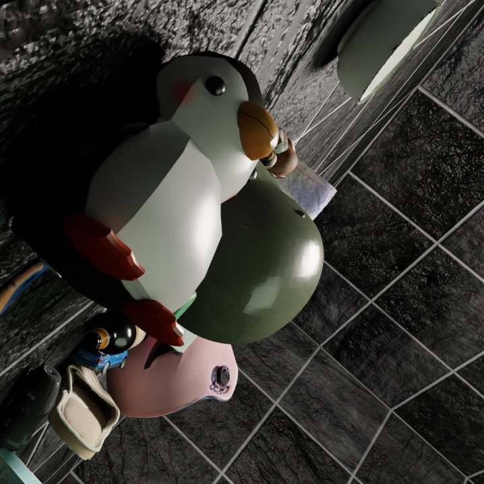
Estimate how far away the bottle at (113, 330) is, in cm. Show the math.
Opposite edges: (84, 334), (146, 334)
Actual size ≈ 8.6 cm
Apparent size = 146 - 84 = 62 px
Focal length ≈ 620 px
Depth = focal length · actual size / apparent size = 620 · 8.6 / 62 = 86.0 cm
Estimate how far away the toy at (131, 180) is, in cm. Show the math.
Opposite edges: (216, 53), (95, 303)
Actual size ≈ 18.7 cm
Apparent size = √((216 - 95)² + (303 - 53)²) = 278 px
Depth = focal length · actual size / apparent size = 620 · 18.7 / 278 = 41.7 cm
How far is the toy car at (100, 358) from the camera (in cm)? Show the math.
Opposite edges: (72, 358), (124, 361)
Actual size ≈ 7.9 cm
Apparent size = √((124 - 72)² + (361 - 358)²) = 52 px
Depth = focal length · actual size / apparent size = 620 · 7.9 / 52 = 94.2 cm
